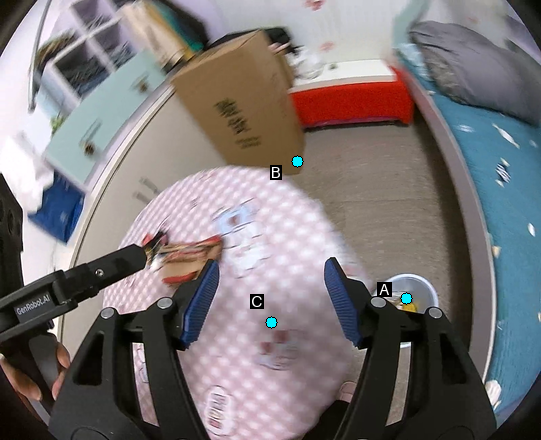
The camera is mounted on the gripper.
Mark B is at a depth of 49 in.
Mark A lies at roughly 26 in from the camera.
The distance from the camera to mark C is 9 in.
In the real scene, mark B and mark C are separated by 43 in, point to point.
